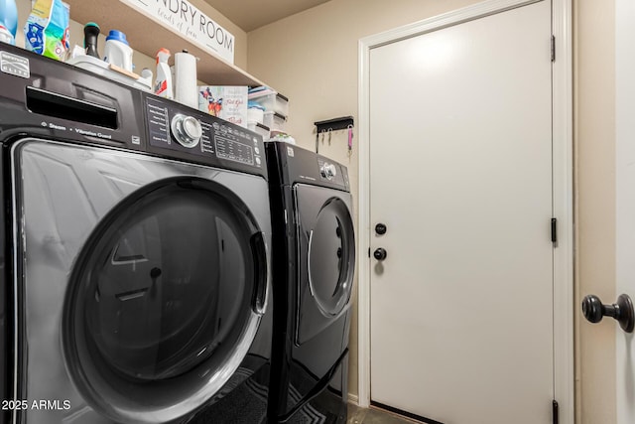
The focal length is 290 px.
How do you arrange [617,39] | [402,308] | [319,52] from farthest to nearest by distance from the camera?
[319,52]
[402,308]
[617,39]

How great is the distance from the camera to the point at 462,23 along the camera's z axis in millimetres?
1517

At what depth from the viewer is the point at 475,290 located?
1.47 meters

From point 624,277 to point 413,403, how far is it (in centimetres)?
138

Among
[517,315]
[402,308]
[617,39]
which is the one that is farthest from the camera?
[402,308]

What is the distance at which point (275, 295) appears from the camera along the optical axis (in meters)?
0.94

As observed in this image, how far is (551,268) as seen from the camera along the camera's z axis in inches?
52.0

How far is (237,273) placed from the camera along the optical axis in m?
0.78

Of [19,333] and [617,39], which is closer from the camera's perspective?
[19,333]

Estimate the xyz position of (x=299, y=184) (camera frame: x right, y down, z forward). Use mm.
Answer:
(-66, -100, 1035)

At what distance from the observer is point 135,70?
1446 mm

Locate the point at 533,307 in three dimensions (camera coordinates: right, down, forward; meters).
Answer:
(1.01, 0.45, 1.35)

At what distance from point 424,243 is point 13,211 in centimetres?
157

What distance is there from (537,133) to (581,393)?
3.81 ft

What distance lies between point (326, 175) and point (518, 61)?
1.10 meters

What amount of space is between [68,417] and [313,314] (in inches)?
27.3

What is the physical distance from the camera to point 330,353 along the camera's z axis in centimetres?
120

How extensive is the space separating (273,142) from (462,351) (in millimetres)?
1408

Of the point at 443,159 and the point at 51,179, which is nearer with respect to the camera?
the point at 51,179

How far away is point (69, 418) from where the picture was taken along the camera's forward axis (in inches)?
16.8

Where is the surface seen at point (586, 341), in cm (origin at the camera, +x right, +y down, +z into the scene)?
(110, 53, 117)

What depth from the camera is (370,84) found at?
5.76ft

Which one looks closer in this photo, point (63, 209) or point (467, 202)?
point (63, 209)
